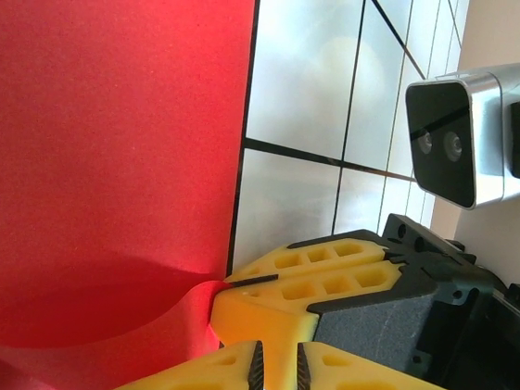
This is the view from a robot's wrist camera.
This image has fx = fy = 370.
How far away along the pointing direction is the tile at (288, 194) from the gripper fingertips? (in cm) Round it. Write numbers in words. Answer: Nine centimetres
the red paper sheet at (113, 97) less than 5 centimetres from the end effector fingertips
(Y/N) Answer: N
